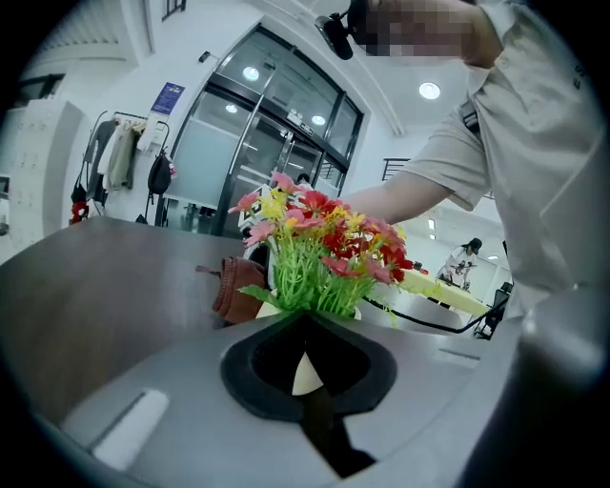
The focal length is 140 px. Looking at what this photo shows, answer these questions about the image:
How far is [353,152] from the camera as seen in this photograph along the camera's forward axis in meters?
3.327

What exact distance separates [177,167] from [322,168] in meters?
2.744

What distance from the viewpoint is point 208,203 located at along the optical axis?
76.62 inches

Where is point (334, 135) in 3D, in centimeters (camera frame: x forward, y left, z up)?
(295.3, -69.0, 248.2)

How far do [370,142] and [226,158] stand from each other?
138.35 inches

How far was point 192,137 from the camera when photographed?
4.882ft

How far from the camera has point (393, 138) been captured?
144.12 inches

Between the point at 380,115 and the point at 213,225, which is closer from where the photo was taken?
the point at 213,225

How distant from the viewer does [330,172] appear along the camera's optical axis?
3221mm

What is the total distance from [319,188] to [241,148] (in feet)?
5.974

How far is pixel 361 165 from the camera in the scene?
327.4cm

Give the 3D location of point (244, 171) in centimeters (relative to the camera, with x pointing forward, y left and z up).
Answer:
(211.9, 98.3, 112.8)

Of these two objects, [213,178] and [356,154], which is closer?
[213,178]

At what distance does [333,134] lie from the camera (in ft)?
9.628

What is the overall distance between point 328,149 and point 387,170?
218.2cm

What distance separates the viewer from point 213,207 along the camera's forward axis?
6.572ft
